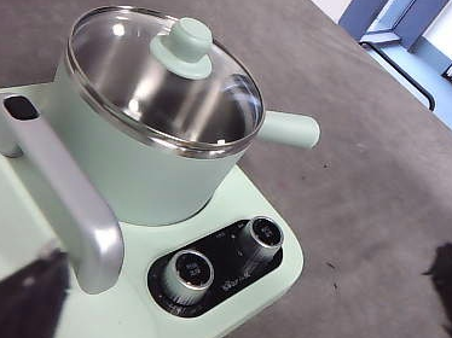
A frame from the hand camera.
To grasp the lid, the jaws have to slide left.
